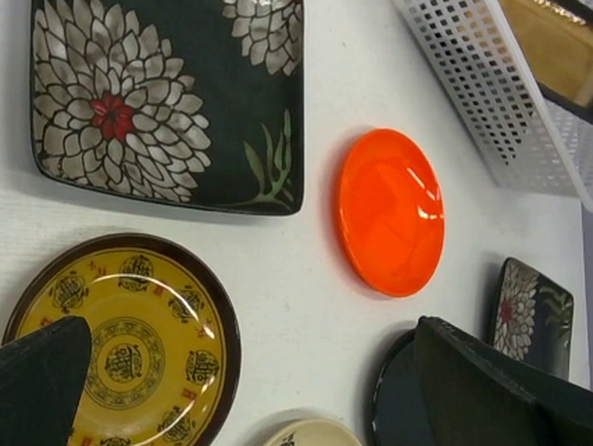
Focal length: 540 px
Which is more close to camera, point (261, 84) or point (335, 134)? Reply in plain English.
Point (261, 84).

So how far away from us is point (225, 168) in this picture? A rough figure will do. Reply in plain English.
Its depth is about 14 inches.

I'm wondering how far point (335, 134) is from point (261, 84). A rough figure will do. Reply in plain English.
That's roughly 4 inches.

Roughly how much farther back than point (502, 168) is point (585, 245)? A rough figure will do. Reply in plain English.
Roughly 9 inches farther from the camera.

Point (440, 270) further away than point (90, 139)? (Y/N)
Y

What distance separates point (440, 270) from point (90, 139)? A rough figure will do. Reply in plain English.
Looks like 15 inches.

